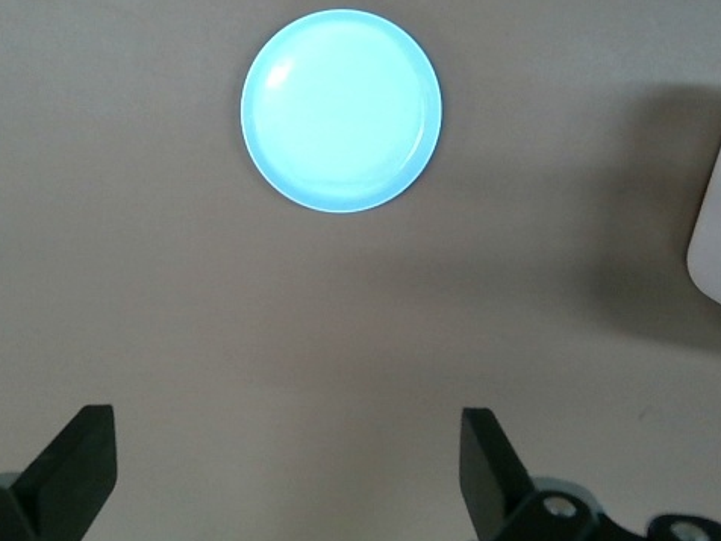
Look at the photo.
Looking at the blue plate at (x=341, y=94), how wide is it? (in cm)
18.5 cm
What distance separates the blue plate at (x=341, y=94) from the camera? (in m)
0.555 m
